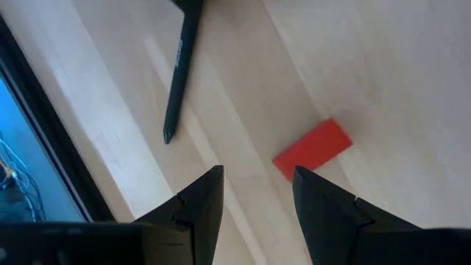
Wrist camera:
Compute the depth of the small red block in camera coordinates. In cm, please.

approximately 14.1 centimetres

how long is the small red block
In cm, please.

approximately 4.6 centimetres

Teleop here, how wide is the small red block so I can set the jaws (cm)?

approximately 2.0 centimetres

distance the small red block at (x=326, y=140) and the black pen at (x=182, y=68)
In cm, please.

approximately 10.9 centimetres

